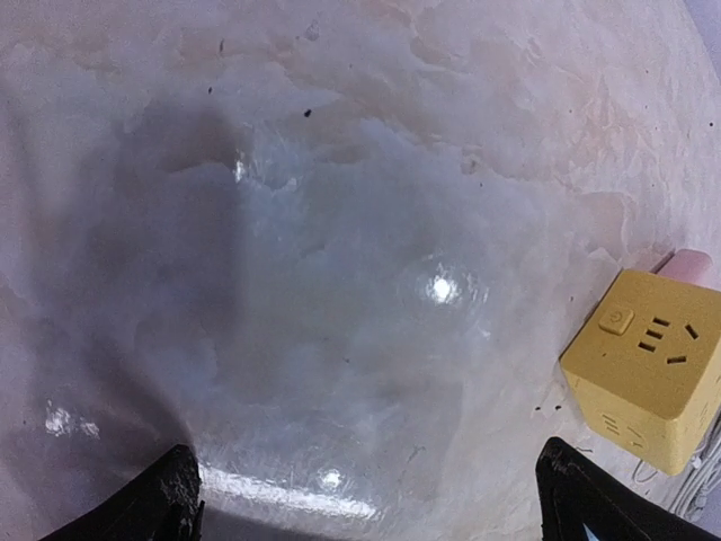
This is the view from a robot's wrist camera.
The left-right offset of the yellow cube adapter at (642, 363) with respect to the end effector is 0.103 metres to the right.
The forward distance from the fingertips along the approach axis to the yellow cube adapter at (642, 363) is 0.029 metres.
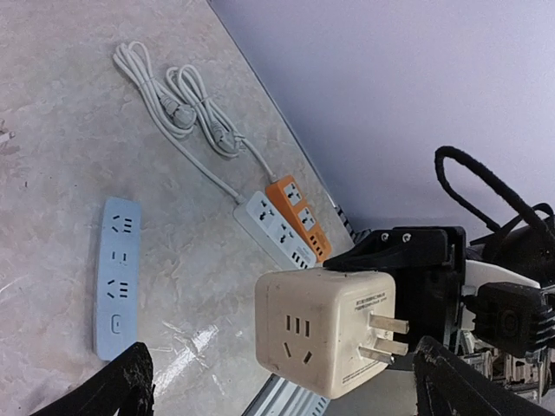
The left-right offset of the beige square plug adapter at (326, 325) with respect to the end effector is 0.019 metres to the right.
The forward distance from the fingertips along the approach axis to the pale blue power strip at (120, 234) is 0.193 metres.
